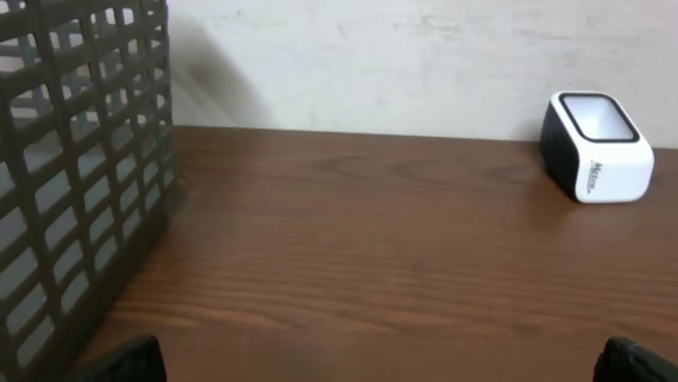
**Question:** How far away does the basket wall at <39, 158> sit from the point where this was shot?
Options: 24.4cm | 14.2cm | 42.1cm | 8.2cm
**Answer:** 24.4cm

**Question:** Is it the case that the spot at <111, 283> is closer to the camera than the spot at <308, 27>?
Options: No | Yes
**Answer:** Yes

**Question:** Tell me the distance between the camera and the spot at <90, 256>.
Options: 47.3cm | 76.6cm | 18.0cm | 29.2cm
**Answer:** 29.2cm

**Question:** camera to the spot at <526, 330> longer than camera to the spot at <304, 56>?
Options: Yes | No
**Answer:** No

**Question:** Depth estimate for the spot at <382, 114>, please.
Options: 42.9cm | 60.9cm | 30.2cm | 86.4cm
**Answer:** 60.9cm

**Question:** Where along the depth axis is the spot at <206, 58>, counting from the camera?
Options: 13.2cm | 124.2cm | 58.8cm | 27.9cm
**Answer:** 58.8cm

